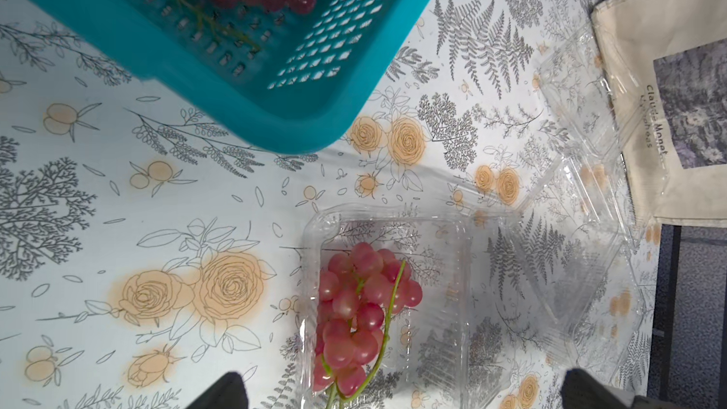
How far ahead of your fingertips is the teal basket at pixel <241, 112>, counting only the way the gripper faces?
Close to 5.9 centimetres.
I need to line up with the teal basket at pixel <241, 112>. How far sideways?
Roughly 5.8 centimetres left.
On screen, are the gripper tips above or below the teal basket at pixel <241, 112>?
In the picture, the gripper tips are below the teal basket at pixel <241, 112>.
